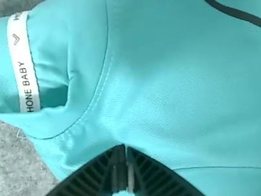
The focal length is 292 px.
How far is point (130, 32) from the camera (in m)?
0.150
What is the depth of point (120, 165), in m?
0.122
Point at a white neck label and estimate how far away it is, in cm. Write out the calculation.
Position in the image: (24, 64)
Edges: (17, 14), (28, 112)
Size in pixels = sqrt((28 - 17)^2 + (112 - 14)^2) = 99 px
True size ≈ 4.9 cm
Distance from the camera = focal length * true size / size in pixels = 292 * 4.9 / 99 = 14.5 cm
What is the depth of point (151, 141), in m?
0.173
